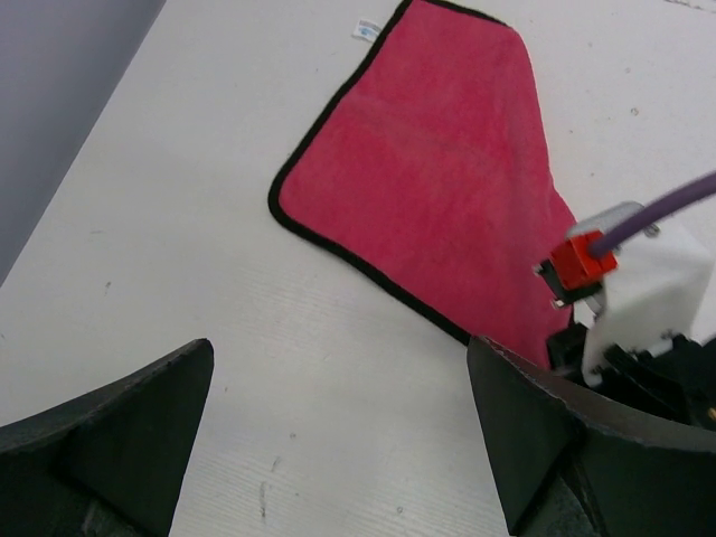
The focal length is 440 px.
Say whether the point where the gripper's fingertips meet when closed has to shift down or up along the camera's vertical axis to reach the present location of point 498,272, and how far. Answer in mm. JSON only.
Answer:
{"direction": "up", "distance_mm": 24}

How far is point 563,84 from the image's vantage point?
0.410 meters

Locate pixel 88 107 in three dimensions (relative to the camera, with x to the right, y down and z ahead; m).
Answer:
(-0.258, -0.153, 0.402)

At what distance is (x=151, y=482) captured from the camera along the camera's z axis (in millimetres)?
102

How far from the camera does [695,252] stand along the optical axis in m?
0.181

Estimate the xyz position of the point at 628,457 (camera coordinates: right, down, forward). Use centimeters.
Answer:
(3.8, 2.7, 6.2)

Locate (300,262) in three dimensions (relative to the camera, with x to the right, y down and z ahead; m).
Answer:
(-0.053, -0.008, 0.359)

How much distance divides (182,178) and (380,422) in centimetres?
26.3

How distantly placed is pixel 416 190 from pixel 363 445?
0.209 m

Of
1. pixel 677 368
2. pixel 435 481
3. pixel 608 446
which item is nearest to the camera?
pixel 608 446

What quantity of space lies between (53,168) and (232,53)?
193mm

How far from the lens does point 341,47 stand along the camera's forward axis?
0.417 meters

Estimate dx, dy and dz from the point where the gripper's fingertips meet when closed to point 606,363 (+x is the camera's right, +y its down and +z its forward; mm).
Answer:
(120, 18, 51)

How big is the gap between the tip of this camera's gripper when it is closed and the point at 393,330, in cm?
20.0

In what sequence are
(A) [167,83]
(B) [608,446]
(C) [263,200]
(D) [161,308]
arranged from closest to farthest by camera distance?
1. (B) [608,446]
2. (D) [161,308]
3. (C) [263,200]
4. (A) [167,83]

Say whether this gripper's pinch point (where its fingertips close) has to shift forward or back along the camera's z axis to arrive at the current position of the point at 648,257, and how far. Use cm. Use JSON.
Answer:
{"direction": "forward", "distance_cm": 3.3}

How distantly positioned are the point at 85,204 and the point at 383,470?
329 mm

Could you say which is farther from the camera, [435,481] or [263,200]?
[263,200]

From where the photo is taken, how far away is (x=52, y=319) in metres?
0.342

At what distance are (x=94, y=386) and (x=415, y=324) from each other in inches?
9.88

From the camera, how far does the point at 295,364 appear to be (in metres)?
0.336

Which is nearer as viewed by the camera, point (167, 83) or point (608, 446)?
point (608, 446)

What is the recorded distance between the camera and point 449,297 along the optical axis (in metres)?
0.351

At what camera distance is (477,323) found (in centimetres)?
34.5

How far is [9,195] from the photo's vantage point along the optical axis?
363 mm

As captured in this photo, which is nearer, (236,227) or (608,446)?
(608,446)

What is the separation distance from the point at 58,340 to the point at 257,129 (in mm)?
238
